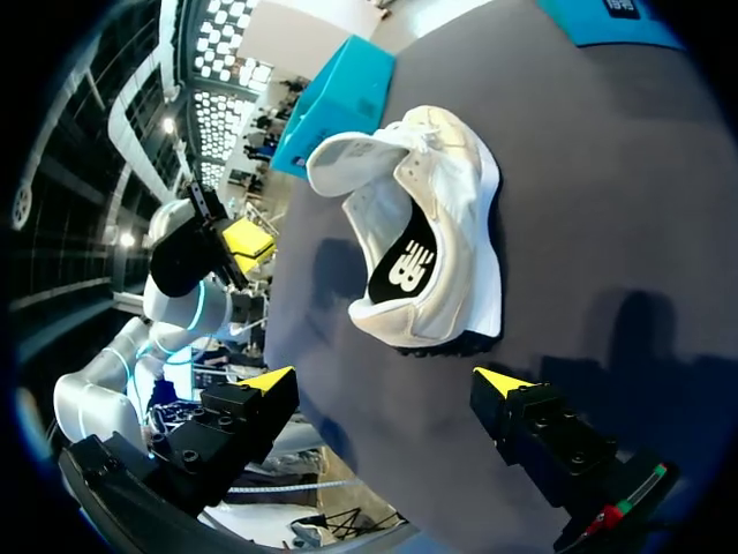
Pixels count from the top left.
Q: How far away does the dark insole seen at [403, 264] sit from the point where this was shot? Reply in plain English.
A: I'd say 19.7 cm.
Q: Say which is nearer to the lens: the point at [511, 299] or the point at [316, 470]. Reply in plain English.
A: The point at [511, 299] is nearer.
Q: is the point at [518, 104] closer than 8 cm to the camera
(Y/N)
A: N
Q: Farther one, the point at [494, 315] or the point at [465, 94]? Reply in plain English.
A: The point at [465, 94] is further away.
